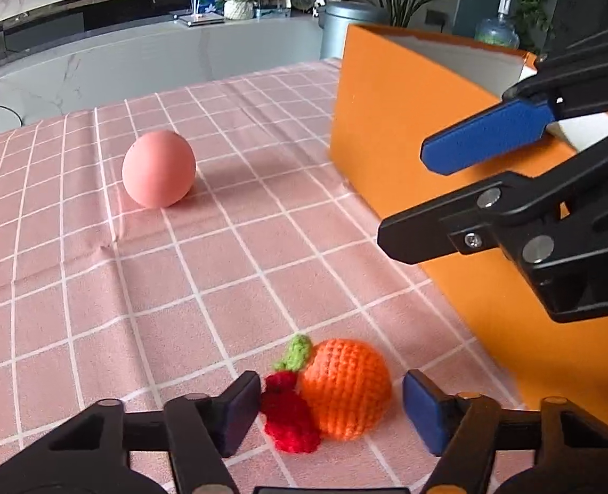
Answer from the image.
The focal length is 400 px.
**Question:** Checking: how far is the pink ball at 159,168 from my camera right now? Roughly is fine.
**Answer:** 9 inches.

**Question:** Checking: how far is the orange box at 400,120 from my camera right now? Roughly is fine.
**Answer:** 9 inches.

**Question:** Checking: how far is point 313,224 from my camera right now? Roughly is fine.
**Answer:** 10 inches.

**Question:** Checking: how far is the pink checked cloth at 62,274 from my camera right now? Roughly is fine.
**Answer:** 8 inches.

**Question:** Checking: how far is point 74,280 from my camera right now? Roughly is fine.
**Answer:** 8 inches.

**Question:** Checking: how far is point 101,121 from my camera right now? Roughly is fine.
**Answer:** 14 inches.

